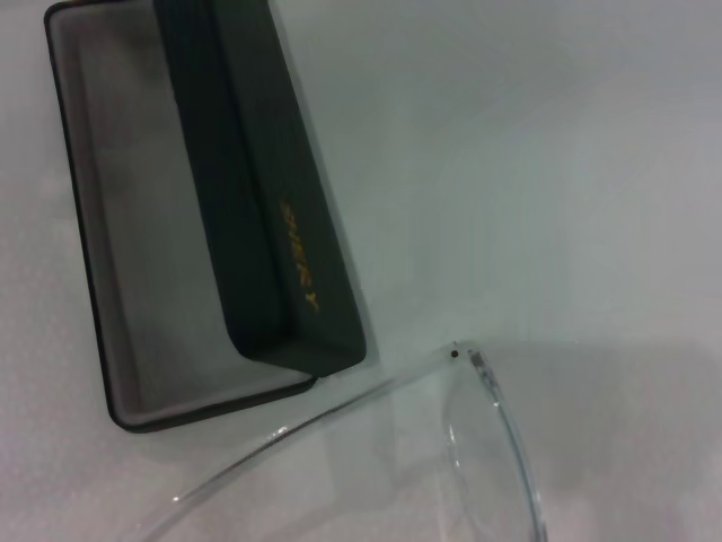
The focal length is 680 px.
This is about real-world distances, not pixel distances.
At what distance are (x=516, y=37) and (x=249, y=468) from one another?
8.40 inches

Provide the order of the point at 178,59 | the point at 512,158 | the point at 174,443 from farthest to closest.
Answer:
1. the point at 512,158
2. the point at 174,443
3. the point at 178,59

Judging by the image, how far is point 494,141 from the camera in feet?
0.921

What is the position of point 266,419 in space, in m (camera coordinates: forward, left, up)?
(0.233, 0.035, -0.050)

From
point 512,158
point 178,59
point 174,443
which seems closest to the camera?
point 178,59

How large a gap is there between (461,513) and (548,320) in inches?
3.03

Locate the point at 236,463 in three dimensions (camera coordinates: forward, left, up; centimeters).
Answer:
(22.6, 4.4, -6.3)

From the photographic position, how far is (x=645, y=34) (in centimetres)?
31.6

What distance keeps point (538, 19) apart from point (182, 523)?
0.253m

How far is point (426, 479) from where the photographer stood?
0.231 meters

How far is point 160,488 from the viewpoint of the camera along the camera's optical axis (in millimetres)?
221

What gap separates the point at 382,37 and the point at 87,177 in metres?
0.134

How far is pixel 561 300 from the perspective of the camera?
259 mm

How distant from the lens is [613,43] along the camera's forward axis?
311mm

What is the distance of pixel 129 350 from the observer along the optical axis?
23.5 centimetres

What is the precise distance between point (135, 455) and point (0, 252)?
0.087 meters

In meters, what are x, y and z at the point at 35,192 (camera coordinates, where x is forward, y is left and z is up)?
(0.251, 0.121, 0.029)

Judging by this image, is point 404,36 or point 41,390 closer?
point 41,390

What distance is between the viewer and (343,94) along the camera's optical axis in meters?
0.279

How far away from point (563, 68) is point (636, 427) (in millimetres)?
156

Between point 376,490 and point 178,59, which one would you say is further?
point 376,490

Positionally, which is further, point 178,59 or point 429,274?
point 429,274

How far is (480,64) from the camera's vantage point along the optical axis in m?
0.296
